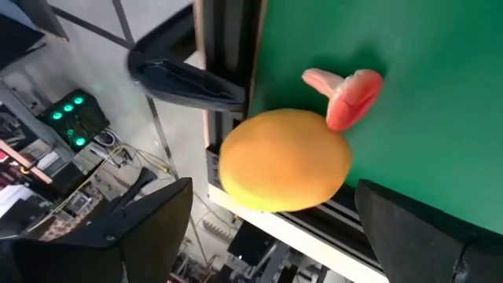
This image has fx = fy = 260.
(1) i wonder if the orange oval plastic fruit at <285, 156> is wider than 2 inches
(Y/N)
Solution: Y
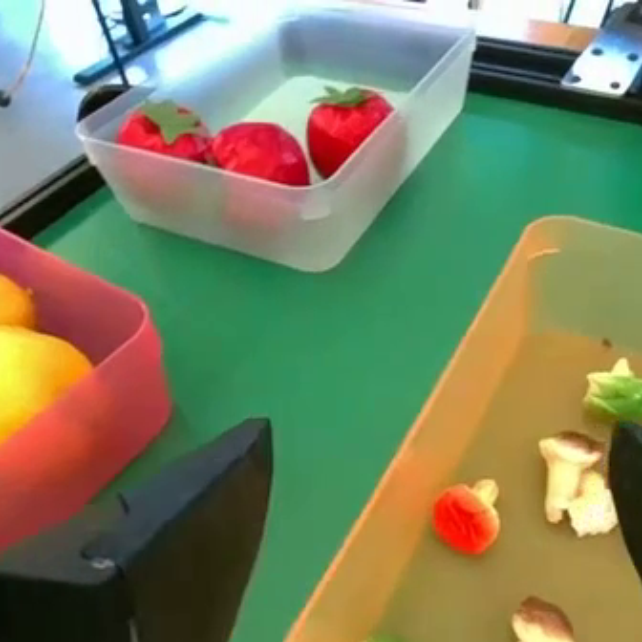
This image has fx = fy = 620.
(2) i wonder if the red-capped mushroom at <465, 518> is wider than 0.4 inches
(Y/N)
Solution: Y
